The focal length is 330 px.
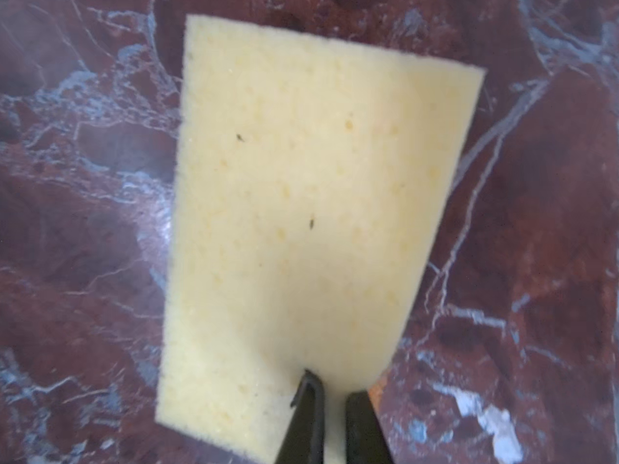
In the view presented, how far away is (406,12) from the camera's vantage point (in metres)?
0.10

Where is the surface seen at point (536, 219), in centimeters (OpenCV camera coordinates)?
(8.5, -0.4, 11.7)

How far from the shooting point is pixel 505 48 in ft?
0.34

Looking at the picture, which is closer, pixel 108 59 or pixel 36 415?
pixel 108 59

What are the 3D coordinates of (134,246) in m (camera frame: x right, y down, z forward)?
(-0.061, 0.004, 0.122)

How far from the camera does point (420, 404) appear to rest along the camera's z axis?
13.7cm

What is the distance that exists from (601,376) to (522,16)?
13.8 cm

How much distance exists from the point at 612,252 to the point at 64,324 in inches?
8.18

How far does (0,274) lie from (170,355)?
64mm

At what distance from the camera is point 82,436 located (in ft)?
0.47

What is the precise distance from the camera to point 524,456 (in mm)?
143

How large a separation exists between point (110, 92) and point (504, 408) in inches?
7.31

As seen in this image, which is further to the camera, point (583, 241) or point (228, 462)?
point (228, 462)

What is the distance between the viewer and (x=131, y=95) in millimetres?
109

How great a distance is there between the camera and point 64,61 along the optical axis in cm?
10.7

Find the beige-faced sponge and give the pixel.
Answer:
[310, 199]

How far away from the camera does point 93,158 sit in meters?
0.12
